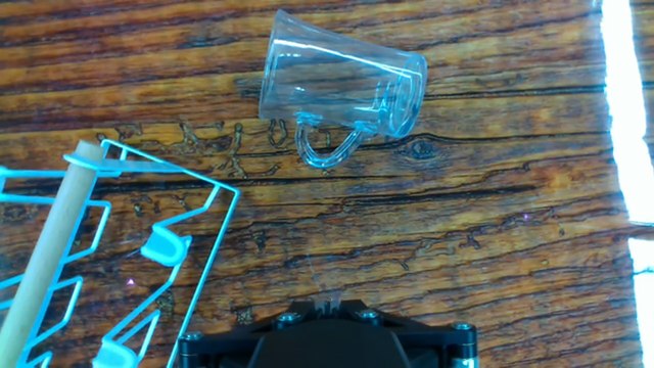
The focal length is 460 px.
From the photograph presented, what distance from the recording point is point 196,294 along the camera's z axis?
0.44m

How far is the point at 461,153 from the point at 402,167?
5.9 cm

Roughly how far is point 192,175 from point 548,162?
343 millimetres

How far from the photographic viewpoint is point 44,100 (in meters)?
0.43

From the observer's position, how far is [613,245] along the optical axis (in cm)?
45.5

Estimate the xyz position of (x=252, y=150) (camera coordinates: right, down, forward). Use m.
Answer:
(-0.075, -0.038, 0.441)

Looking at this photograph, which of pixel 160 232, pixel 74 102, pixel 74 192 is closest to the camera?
pixel 74 192

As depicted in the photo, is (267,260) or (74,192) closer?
(74,192)

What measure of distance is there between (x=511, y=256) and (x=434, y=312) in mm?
93

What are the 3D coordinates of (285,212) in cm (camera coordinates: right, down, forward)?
(-4.4, 2.1, 44.4)

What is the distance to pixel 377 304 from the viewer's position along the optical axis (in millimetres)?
451

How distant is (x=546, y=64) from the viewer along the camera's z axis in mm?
448

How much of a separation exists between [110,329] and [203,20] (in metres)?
0.30

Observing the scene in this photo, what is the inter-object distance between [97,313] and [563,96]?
492 millimetres

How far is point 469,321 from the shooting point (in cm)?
45.5

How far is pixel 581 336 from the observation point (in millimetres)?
456

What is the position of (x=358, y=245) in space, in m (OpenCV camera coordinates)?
(0.026, 0.054, 0.448)

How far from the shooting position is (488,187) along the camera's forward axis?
450 millimetres

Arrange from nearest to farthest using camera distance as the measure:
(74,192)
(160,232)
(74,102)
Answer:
(74,192), (160,232), (74,102)

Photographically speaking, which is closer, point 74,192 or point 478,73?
point 74,192

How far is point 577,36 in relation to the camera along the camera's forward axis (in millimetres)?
448

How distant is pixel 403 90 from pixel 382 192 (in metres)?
0.10
